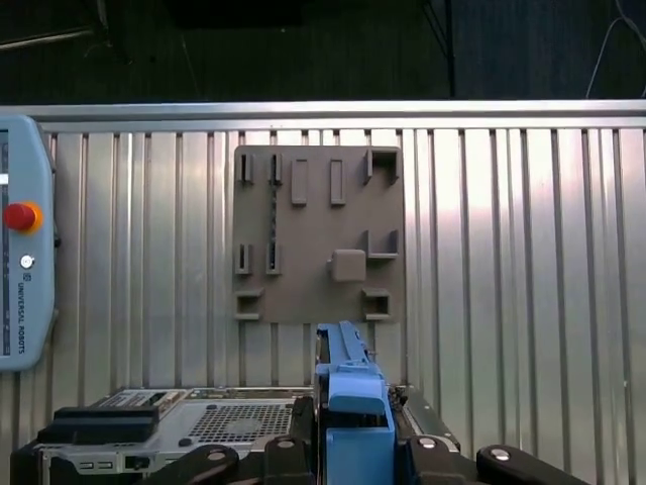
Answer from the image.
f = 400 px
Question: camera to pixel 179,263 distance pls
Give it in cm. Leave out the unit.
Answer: 49.2

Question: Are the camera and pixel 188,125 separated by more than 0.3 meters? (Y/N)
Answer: Y

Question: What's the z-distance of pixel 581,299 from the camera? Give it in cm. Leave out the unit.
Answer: 49.5

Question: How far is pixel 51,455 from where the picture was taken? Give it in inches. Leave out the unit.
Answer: 12.6

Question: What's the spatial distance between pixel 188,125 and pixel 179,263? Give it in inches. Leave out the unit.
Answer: 6.8

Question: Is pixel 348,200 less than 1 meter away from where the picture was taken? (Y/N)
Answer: Y

